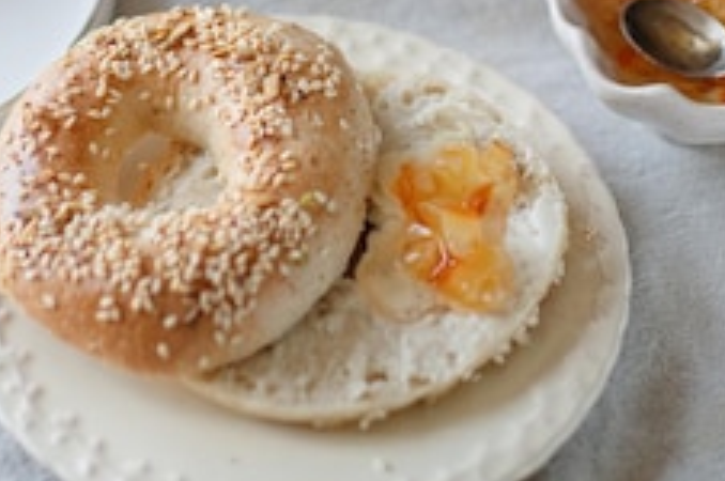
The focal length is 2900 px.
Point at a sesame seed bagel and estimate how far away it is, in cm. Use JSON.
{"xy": [181, 187], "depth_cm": 75.2}
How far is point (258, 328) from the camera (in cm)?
70.8
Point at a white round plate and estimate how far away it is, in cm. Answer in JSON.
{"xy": [319, 466], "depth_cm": 70.0}
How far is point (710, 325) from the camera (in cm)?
76.0
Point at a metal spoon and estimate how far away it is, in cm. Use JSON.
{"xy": [723, 59], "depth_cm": 79.2}
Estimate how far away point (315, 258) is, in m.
0.72
